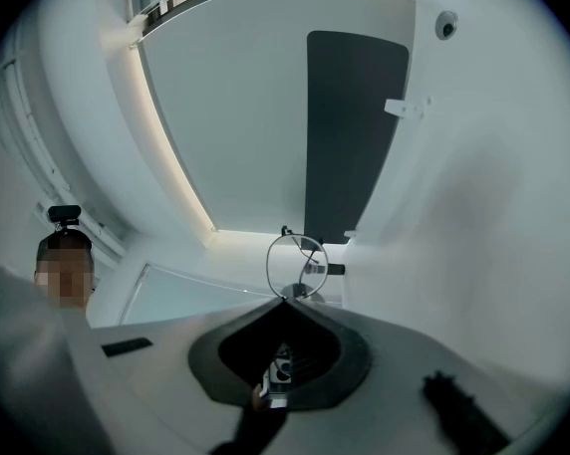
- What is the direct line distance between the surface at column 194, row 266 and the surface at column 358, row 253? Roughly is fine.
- 45 in
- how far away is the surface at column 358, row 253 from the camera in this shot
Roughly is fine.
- 25 in
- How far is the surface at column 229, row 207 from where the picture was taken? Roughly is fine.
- 38 in
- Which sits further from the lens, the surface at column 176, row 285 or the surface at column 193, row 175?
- The surface at column 176, row 285
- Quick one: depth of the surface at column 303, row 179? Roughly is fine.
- 28 in
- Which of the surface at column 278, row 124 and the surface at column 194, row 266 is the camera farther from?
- The surface at column 194, row 266
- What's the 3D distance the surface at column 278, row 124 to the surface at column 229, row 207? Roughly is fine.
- 24 in
